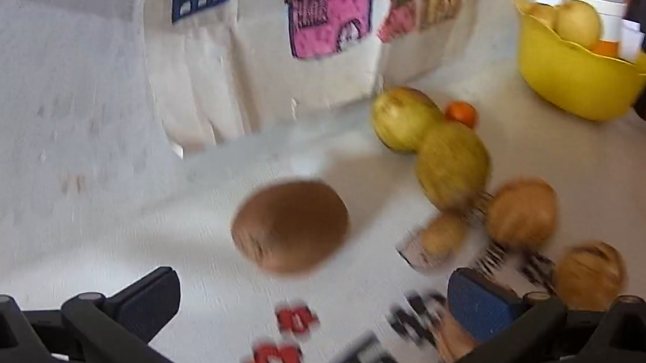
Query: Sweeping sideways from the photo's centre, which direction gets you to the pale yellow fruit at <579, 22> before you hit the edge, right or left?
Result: right
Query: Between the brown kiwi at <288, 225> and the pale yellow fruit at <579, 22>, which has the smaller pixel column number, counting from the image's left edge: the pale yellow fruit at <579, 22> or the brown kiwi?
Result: the brown kiwi
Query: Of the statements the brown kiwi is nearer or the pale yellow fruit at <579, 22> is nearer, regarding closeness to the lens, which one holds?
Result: the brown kiwi is nearer
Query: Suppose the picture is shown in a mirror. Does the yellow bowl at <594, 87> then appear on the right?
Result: no
